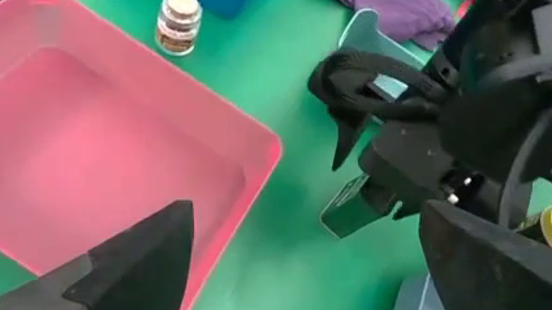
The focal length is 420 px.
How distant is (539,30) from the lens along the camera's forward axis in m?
0.192

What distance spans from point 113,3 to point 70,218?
0.235 metres

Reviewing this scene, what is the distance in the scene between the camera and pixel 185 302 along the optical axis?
0.286 meters

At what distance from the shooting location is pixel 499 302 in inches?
2.97

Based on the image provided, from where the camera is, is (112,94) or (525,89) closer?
(525,89)

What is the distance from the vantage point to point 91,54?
379 millimetres

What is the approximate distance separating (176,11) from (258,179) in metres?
0.175

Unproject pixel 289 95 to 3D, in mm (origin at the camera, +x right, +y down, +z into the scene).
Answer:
(15, -66, 467)

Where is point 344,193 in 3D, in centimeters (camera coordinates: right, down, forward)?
(6.5, 3.7, 40.7)

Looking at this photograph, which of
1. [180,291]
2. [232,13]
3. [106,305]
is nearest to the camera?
[106,305]

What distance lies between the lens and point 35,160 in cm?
34.7

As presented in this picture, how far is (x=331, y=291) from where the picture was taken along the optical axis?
390mm

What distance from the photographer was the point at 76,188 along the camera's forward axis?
349 mm

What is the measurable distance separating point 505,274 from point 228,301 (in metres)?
0.310

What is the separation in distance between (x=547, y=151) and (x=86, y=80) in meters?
0.366

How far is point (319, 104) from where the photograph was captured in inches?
18.74

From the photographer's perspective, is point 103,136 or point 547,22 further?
point 103,136

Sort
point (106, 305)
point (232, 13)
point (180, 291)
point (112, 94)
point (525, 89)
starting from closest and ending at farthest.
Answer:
point (106, 305) < point (180, 291) < point (525, 89) < point (112, 94) < point (232, 13)

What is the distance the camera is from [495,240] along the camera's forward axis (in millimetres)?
80

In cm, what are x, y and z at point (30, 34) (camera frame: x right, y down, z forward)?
(-21.9, -10.7, 36.6)

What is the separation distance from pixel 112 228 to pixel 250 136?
0.138 m

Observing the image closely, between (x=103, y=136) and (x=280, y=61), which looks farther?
(x=280, y=61)

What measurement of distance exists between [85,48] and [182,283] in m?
0.346
